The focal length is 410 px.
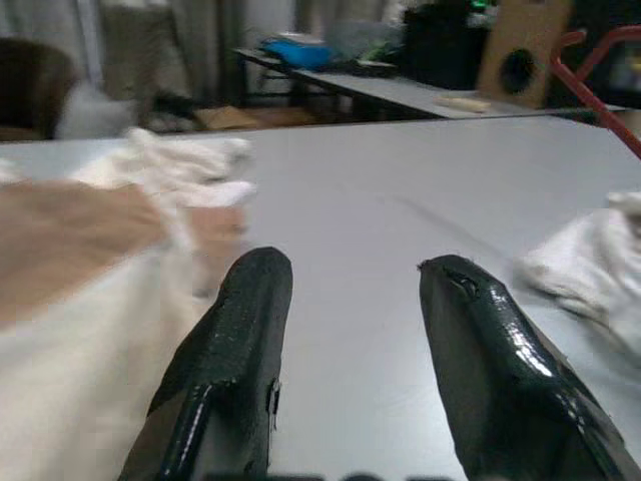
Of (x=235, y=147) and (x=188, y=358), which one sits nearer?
(x=188, y=358)

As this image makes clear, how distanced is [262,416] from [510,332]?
0.142ft

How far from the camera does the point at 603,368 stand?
0.240 m

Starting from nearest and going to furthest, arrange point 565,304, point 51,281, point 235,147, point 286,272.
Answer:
point 286,272 < point 51,281 < point 565,304 < point 235,147

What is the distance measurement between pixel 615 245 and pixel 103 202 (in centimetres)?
39.2

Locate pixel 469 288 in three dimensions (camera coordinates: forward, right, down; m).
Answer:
(0.075, 0.027, 0.008)

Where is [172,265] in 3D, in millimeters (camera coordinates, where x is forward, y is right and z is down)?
(228, -84, 13)

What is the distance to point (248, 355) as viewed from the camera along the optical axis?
2.47 inches

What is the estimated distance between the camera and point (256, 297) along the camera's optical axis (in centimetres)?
7.3

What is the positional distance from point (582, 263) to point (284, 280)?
324 mm

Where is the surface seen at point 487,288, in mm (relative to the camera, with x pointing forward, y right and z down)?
(74, 30, 8)

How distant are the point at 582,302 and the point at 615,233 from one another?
124 millimetres

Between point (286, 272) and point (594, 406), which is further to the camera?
point (286, 272)

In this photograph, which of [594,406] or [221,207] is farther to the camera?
[221,207]

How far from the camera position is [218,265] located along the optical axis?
0.952ft

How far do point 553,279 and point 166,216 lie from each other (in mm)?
274

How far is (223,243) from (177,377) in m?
0.258

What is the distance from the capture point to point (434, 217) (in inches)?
15.98

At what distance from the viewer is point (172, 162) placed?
45.1 cm

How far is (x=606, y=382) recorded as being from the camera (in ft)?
0.754

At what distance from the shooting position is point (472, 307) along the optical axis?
72 mm

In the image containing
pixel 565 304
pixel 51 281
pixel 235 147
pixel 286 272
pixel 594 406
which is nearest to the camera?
pixel 594 406

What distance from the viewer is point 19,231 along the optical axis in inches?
7.19
